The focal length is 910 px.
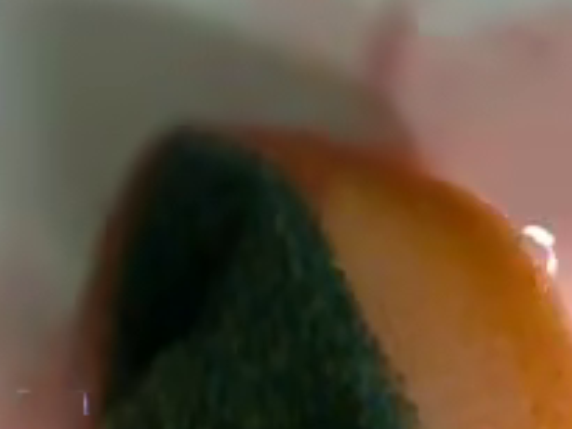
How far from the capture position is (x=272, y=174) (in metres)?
0.088

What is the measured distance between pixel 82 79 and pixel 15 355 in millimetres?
28

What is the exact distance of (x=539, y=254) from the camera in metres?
0.109

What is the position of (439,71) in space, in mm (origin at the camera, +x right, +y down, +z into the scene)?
(15, -15, 94)

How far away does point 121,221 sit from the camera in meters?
0.087

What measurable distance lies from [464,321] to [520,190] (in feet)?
0.051

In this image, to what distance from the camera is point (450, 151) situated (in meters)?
0.099

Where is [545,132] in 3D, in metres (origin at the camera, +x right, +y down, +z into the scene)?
(0.027, -0.009, 0.102)

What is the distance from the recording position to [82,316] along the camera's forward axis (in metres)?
0.088

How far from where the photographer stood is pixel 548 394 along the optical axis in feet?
0.375

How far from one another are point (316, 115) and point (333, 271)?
16 mm

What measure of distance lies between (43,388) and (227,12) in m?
0.041

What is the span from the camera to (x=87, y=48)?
0.079m

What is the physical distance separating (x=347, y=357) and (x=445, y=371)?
0.046 ft

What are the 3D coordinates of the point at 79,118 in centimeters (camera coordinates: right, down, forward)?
(-1.9, -0.9, 8.1)

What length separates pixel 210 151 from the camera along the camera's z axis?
87 mm

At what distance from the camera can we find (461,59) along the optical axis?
9.5cm
